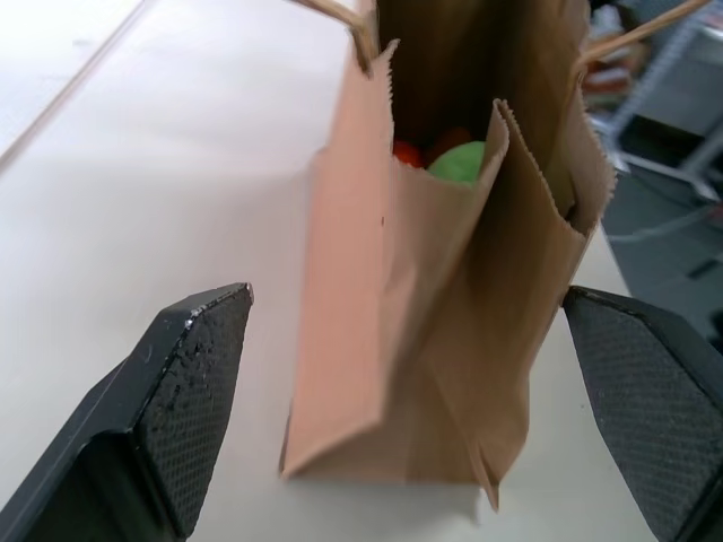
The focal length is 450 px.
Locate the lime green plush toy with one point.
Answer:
[460,163]

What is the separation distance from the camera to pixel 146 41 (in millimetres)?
334

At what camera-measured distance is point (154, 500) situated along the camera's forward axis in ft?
0.202

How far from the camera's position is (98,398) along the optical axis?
0.197ft

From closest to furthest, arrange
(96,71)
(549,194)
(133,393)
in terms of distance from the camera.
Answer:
(133,393), (549,194), (96,71)

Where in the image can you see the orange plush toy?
[409, 153]

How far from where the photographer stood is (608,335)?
82mm

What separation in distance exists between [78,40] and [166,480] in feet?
1.190

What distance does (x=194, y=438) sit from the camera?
69mm

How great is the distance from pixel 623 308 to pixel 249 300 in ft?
0.247

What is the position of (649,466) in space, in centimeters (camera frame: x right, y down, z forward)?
(4.6, 3.1, 7.0)

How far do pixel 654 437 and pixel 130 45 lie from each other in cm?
38.9

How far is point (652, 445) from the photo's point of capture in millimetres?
69

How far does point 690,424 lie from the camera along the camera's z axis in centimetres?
6.2

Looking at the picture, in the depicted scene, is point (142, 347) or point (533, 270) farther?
point (533, 270)

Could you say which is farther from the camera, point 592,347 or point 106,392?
point 592,347

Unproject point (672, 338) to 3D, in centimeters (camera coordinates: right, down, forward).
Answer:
(5.0, 1.1, 6.9)

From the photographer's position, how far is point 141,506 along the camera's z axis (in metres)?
0.060
